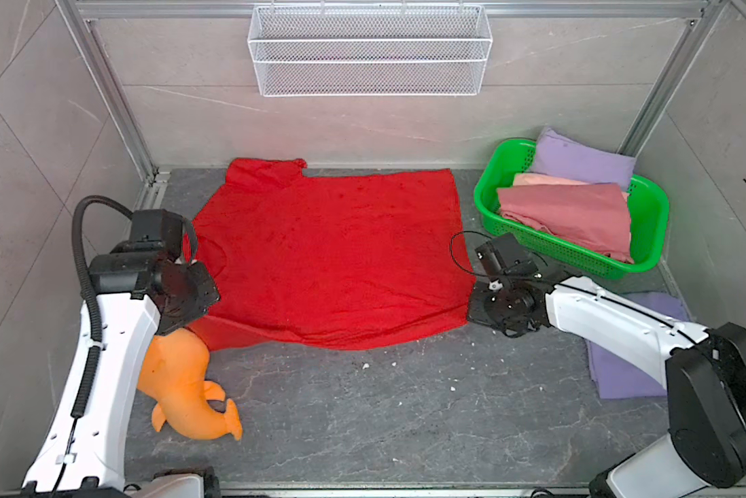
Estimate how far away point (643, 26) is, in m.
0.981
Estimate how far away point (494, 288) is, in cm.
81.7
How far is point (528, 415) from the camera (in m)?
0.858
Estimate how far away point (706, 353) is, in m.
0.490
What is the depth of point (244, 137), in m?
1.176
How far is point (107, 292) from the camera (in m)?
0.500
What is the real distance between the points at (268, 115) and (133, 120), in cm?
30.8
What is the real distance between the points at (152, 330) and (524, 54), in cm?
87.3
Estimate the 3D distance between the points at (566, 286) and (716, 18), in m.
0.688
